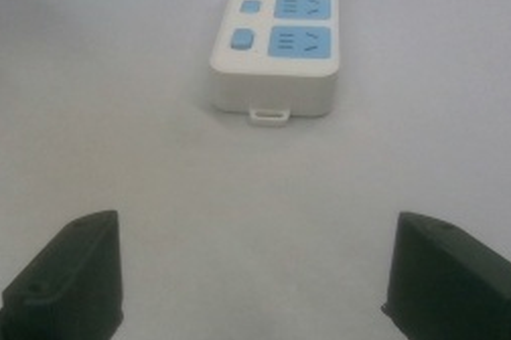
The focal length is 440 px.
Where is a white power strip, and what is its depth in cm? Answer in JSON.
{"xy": [274, 55], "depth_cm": 24.3}
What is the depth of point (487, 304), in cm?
7.1
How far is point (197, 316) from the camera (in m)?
0.182
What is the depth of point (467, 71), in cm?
27.5
